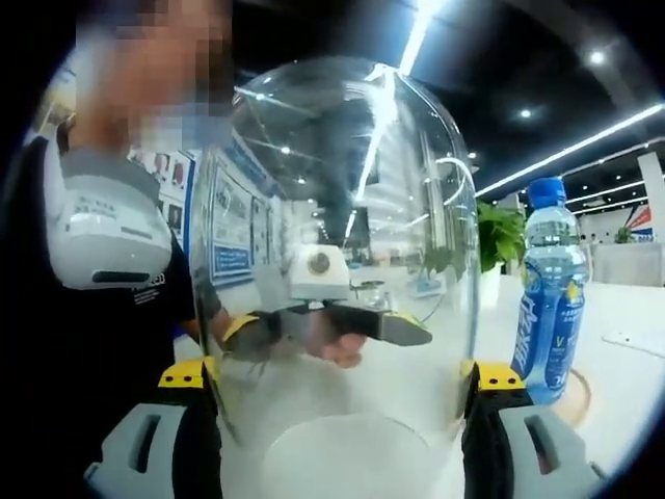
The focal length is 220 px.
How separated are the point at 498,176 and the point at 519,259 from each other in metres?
4.19

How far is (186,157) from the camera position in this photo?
144.8 centimetres

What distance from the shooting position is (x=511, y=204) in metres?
3.46

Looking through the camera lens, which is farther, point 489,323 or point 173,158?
point 173,158

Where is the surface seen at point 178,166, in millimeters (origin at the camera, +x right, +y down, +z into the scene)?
(-1358, -735, 1352)

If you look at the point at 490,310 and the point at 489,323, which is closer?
the point at 489,323

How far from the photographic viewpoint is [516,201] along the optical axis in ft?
10.93

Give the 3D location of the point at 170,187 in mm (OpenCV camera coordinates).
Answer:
(-1339, -530, 1288)

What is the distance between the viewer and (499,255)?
0.44 meters

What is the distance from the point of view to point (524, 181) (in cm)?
315.7

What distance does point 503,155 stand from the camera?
2.72 meters

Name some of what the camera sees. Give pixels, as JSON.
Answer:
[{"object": "faint ring", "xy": [577, 400]}]

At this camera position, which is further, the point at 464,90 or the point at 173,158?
the point at 464,90

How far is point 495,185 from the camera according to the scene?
3.67 meters

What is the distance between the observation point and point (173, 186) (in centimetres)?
131.7

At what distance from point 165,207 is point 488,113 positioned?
3723 millimetres

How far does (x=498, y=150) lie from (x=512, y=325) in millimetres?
3706

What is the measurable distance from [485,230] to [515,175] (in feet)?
14.18
